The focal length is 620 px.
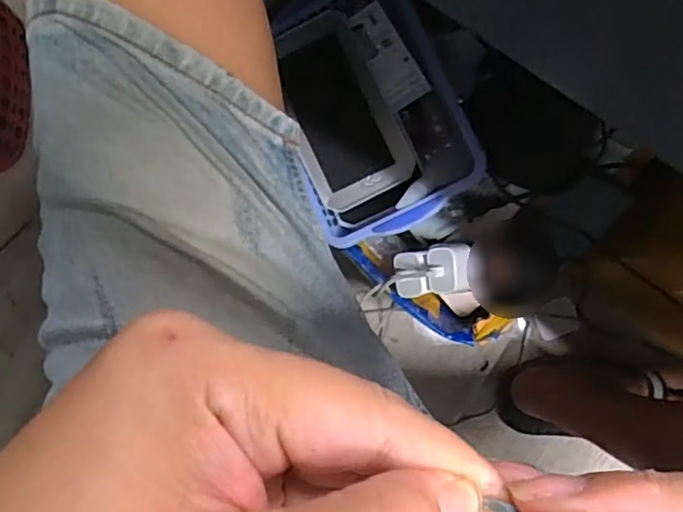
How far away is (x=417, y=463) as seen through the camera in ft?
0.434

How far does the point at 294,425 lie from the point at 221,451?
15mm

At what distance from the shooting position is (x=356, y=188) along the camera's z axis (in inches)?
22.93

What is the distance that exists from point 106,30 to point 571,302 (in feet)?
2.321

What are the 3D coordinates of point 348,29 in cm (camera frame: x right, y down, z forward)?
(0.7, -21.2, 57.4)

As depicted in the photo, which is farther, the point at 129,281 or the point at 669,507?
the point at 129,281

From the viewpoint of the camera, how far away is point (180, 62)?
0.960 feet

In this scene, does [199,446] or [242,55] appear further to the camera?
[242,55]

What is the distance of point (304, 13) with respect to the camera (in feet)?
1.896

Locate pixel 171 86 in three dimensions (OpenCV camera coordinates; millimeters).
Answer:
(-80, -80, 292)

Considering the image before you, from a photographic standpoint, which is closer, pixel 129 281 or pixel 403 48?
pixel 129 281

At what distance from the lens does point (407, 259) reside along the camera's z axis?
580 millimetres

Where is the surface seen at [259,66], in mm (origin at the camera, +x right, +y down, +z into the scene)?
(-45, -103, 336)

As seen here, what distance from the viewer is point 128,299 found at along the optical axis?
0.982 ft

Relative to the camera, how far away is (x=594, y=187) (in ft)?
1.913

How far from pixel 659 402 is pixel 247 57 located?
719mm

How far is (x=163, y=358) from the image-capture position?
121mm

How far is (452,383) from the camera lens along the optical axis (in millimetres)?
861

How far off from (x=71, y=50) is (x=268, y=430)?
24.3 centimetres

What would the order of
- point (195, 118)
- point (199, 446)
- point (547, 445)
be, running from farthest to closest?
point (547, 445) → point (195, 118) → point (199, 446)

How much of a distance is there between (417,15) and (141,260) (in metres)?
0.390

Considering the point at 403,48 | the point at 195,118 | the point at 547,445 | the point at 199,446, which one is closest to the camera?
the point at 199,446
